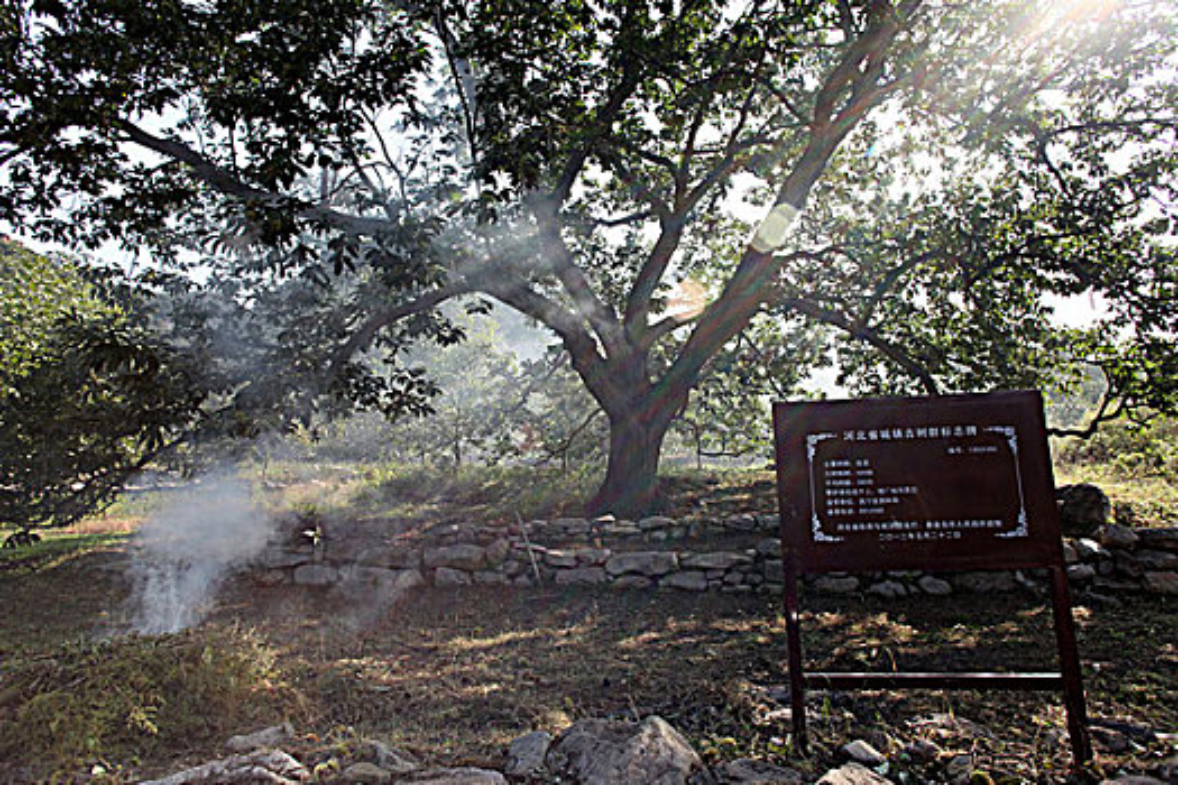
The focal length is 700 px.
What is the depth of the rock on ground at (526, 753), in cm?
302.1
